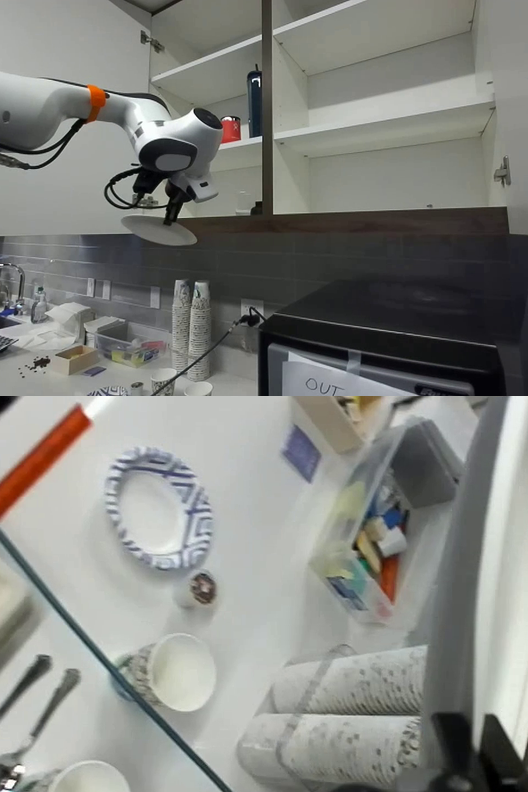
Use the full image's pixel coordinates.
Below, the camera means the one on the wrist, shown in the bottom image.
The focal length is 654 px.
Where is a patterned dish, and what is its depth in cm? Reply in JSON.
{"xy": [195, 516], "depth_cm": 87.0}
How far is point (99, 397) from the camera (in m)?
0.793
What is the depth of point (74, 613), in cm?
75.6
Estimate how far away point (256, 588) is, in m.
0.978
